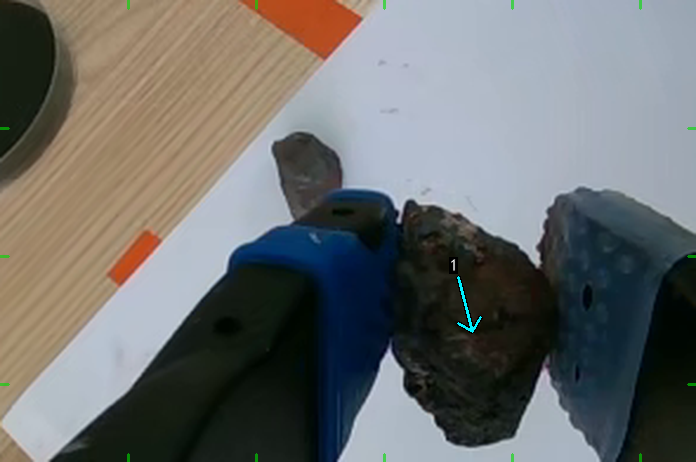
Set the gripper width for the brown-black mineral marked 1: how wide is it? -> Around 1.0 inches across.
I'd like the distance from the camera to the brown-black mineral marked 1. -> About 5.5 inches.
